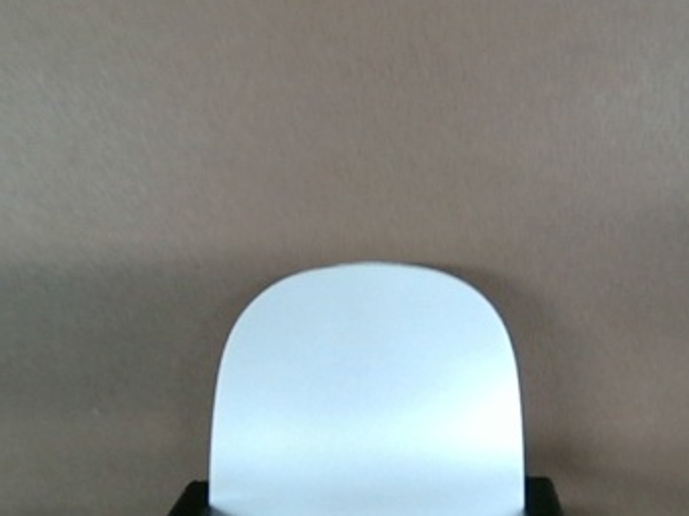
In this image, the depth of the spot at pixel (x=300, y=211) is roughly 16.4 cm.
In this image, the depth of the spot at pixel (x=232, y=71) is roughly 16.4 cm.
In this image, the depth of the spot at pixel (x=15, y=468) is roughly 17.7 cm.
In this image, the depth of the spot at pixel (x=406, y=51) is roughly 15.8 cm.
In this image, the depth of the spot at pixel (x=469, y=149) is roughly 15.8 cm.
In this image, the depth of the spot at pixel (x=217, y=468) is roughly 14.8 cm.
